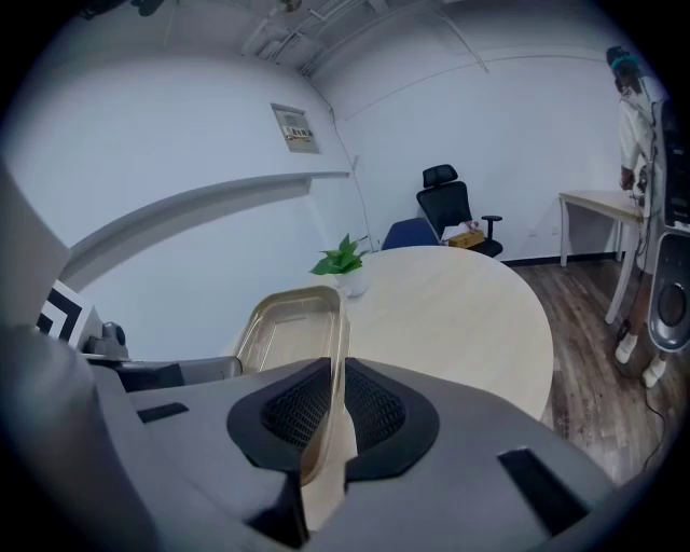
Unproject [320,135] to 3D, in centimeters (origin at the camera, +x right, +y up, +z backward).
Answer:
(-22.9, 142.0, -133.7)

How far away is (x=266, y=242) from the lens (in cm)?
106.4

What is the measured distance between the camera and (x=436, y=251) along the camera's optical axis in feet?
2.020

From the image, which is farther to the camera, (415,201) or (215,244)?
(415,201)

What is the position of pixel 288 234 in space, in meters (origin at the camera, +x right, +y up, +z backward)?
(-0.426, 0.320, -1.205)

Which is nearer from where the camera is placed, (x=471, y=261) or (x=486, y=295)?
(x=486, y=295)

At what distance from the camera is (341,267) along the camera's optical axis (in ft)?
1.535

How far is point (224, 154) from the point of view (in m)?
0.700

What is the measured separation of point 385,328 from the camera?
0.347 meters

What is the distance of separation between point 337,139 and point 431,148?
1.013 meters

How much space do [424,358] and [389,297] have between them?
22.5 cm

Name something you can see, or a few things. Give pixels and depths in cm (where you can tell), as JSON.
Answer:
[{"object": "office chair", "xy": [447, 206], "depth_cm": 131.4}, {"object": "container", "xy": [286, 329]}]

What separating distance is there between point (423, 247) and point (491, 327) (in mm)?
539

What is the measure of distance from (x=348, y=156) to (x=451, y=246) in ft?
4.776

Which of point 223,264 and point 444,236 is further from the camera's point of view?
point 444,236

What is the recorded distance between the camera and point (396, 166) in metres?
1.454

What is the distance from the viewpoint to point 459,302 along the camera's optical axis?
1.048ft

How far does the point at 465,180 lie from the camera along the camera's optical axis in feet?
3.911
